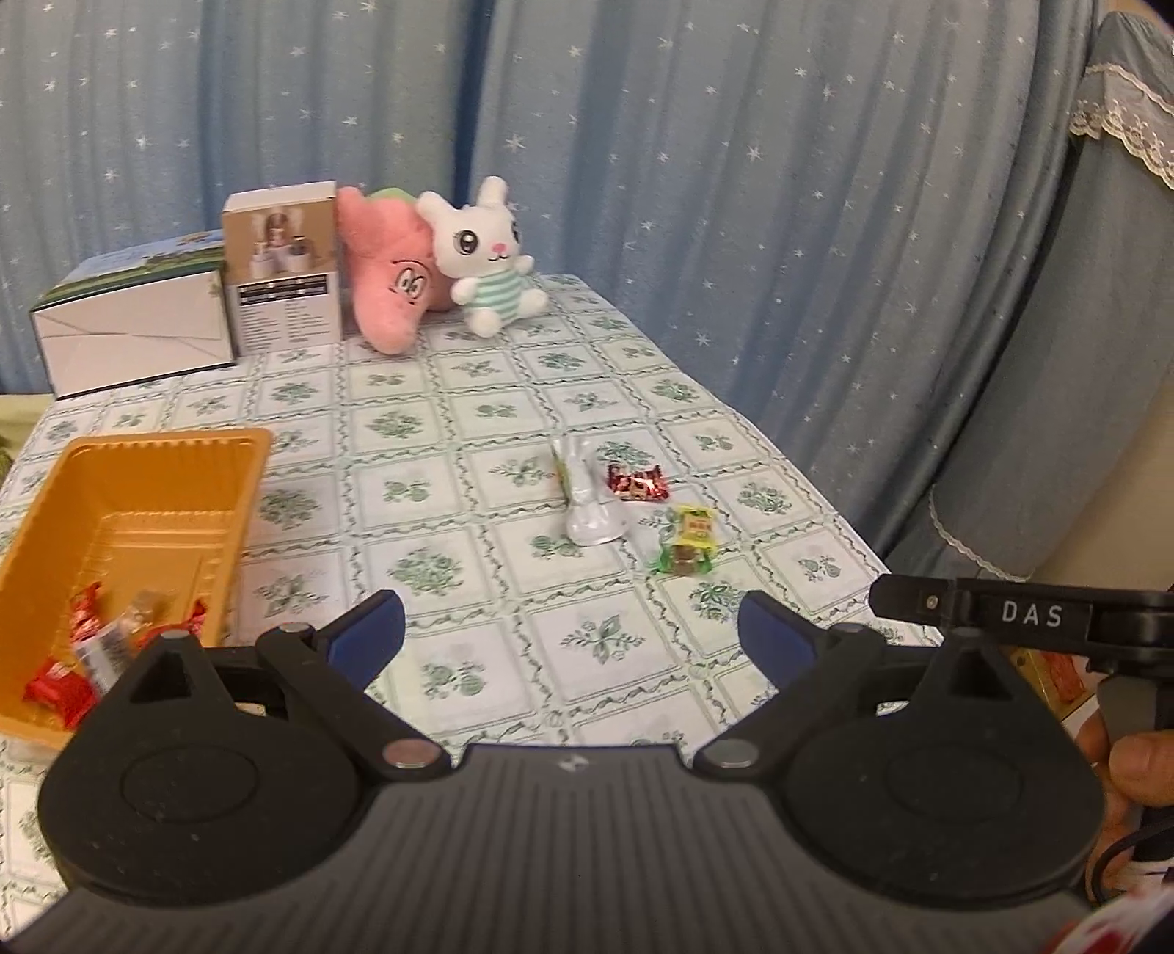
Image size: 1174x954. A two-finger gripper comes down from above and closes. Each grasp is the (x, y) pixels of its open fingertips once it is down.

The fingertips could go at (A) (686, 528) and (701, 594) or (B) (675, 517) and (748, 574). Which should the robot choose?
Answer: A

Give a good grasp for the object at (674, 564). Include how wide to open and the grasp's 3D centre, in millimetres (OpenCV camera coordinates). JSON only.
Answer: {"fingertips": [[660, 532], [712, 594]], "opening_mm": 69, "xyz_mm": [86, 75, 408]}

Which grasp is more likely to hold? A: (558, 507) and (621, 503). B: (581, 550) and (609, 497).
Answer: A

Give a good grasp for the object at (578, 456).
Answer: [[542, 511], [630, 497]]

